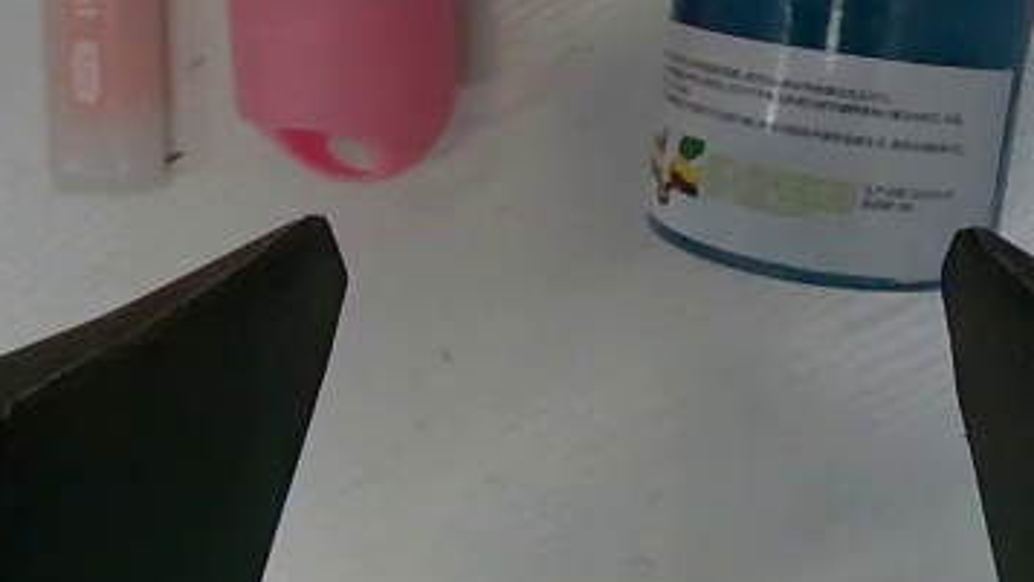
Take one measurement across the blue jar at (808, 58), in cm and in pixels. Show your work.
True size ~ 5.8 cm
Endpoints: (670, 37), (1016, 91)
Size in the image = sqrt((1016 - 670)**2 + (91 - 37)**2) = 350 px
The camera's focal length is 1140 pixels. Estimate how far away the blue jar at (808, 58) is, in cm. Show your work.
Depth = focal length * true size / size in the image = 1140 * 5.8 / 350 = 18.9 cm
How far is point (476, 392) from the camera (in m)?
0.25
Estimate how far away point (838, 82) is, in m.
0.18
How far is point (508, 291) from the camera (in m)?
0.25
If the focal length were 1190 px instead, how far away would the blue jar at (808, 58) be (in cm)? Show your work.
Depth = focal length * true size / size in the image = 1190 * 5.8 / 350 = 19.7 cm
